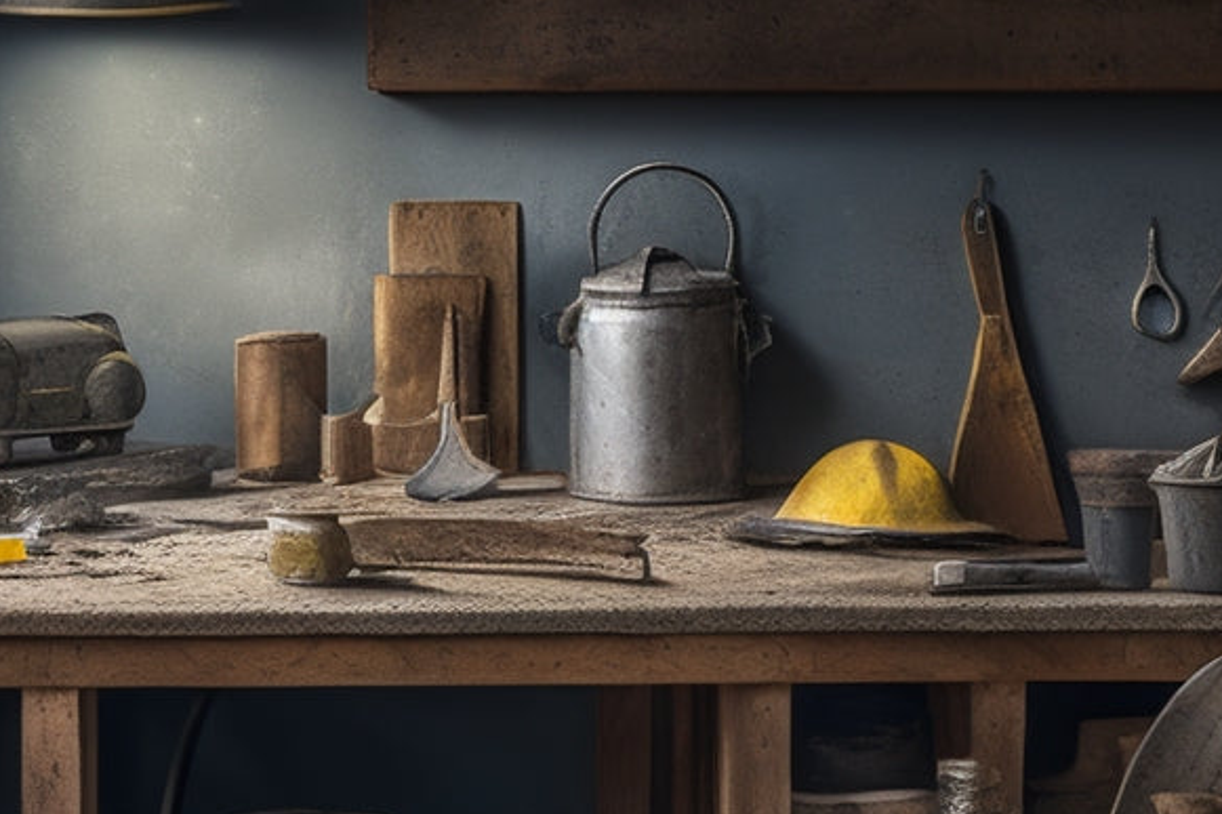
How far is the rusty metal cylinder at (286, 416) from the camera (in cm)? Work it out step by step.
Endpoints: (280, 331), (280, 483)
Physical size ≈ 27.3 cm
Size in the image = 483 - 331 = 152 px
Focal length ≈ 2600 px
Distance = focal length × physical size / size in the image = 2600 × 27.3 / 152 = 467.0 cm
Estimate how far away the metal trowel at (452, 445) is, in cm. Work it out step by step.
Endpoints: (451, 309), (408, 496)
Physical size ≈ 33.2 cm
Size in the image = √((451 - 408)² + (496 - 309)²) = 192 px
Distance = focal length × physical size / size in the image = 2600 × 33.2 / 192 = 449.6 cm
